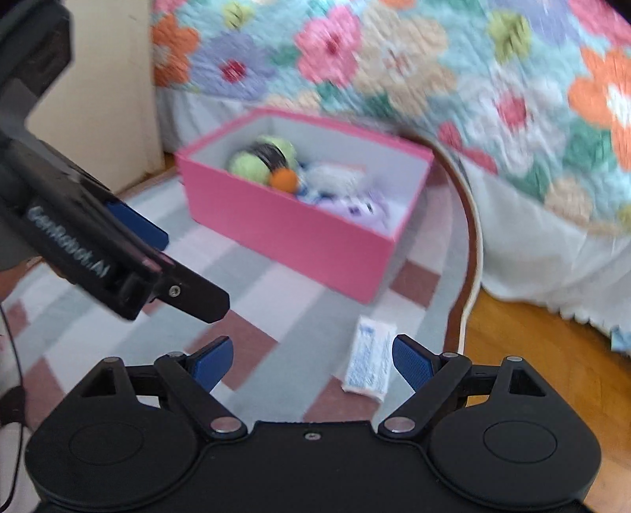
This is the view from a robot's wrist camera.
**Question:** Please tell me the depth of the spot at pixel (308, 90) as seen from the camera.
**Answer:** About 43.5 cm

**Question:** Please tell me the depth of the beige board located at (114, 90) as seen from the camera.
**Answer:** About 32.2 cm

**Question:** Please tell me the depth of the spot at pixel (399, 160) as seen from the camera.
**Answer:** About 38.9 cm

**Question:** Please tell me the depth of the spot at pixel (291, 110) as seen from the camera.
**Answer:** About 41.8 cm

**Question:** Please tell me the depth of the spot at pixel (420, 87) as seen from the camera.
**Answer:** About 30.7 cm

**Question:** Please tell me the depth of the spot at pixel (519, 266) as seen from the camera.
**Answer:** About 32.1 cm

